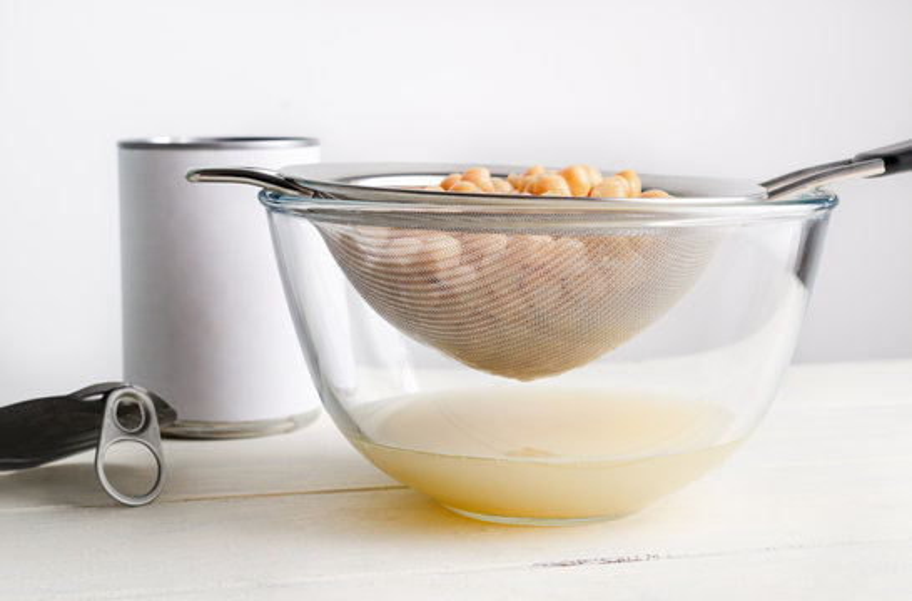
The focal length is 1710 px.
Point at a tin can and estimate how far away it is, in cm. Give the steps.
Pixel: (209, 287)
Edges: (179, 137), (236, 434)
Size in pixels = √((236 - 179)² + (434 - 137)²) = 302 px
Physical size ≈ 11.7 cm
Distance from the camera = focal length · physical size / size in pixels = 1710 · 11.7 / 302 = 66.2 cm
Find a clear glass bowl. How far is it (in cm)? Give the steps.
Pixel: (567, 411)
Edges: (311, 371), (792, 346)
Size in pixels = √((792 - 311)² + (371 - 346)²) = 482 px
Physical size ≈ 15.5 cm
Distance from the camera = focal length · physical size / size in pixels = 1710 · 15.5 / 482 = 55.0 cm
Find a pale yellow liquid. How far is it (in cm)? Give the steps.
Pixel: (543, 448)
Edges: (353, 441), (734, 448)
Size in pixels = √((734 - 353)² + (448 - 441)²) = 381 px
Physical size ≈ 12.2 cm
Distance from the camera = focal length · physical size / size in pixels = 1710 · 12.2 / 381 = 54.8 cm
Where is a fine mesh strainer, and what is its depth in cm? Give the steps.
Pixel: (523, 251)
Edges: (187, 176), (909, 166)
Size in pixels = √((909 - 187)² + (176 - 166)²) = 722 px
Physical size ≈ 22.7 cm
Distance from the camera = focal length · physical size / size in pixels = 1710 · 22.7 / 722 = 53.8 cm
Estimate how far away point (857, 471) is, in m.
0.630
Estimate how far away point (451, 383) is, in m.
0.566
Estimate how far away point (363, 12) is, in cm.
82.1
